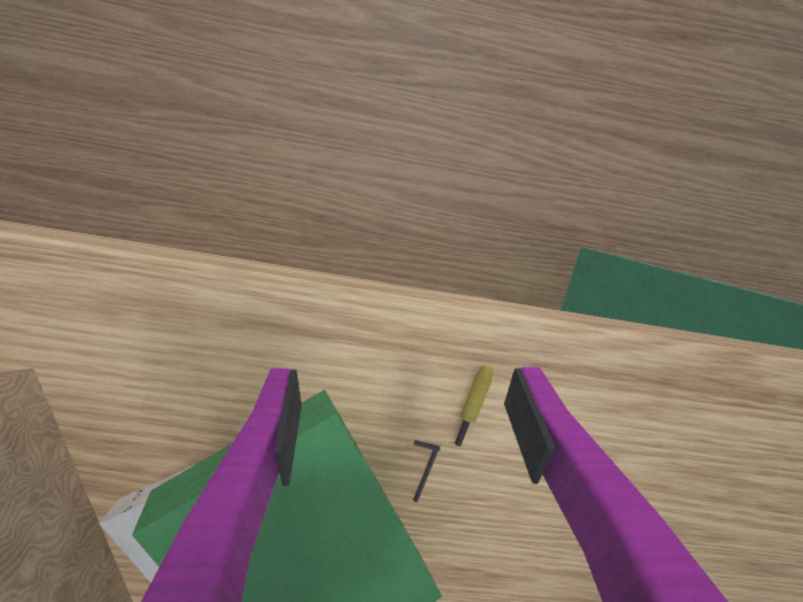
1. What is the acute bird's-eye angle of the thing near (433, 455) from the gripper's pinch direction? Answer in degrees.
Approx. 73°
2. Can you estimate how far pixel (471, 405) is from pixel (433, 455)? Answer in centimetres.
Approx. 4.0 centimeters
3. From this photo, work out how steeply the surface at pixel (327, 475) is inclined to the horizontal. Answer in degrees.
Approx. 16°
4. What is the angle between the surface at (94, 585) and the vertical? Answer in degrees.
Approx. 0°
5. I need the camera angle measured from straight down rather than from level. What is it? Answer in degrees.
Approx. 16°
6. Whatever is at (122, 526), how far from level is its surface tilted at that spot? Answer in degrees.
Approx. 0°
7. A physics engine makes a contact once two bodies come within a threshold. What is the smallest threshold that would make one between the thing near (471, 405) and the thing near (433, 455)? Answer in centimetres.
Approx. 0.9 centimeters
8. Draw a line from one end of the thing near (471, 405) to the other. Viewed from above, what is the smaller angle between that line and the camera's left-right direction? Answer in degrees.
Approx. 73°
